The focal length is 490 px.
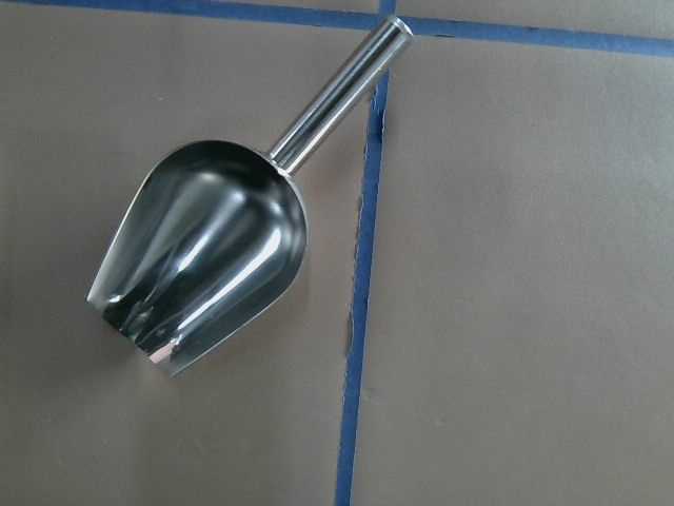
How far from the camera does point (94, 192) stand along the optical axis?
0.988 feet

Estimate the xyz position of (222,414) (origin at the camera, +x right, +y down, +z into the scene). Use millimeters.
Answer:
(-73, 103, 309)

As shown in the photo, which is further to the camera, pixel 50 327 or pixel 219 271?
pixel 50 327

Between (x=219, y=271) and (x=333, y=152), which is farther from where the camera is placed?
(x=333, y=152)

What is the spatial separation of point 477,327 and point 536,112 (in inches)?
5.37

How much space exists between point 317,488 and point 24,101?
302 millimetres

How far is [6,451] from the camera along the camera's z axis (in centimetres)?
31.1

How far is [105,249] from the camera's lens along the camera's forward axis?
30.3 cm

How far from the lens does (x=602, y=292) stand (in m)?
0.302

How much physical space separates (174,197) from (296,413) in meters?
0.152

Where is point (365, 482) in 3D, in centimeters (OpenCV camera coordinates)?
(1.8, 14.7, 31.0)

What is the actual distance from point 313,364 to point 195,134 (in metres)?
0.160

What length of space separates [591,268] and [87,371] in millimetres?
322

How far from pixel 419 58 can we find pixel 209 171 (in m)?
0.143

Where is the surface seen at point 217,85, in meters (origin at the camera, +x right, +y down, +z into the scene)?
(-0.074, -0.101, 0.297)

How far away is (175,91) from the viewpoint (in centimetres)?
29.7

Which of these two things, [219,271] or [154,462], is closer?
[219,271]

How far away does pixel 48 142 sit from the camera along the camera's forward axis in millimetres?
300

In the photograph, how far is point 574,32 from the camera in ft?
0.961

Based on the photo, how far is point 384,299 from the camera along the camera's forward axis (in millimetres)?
304

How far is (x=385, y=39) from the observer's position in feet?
0.787
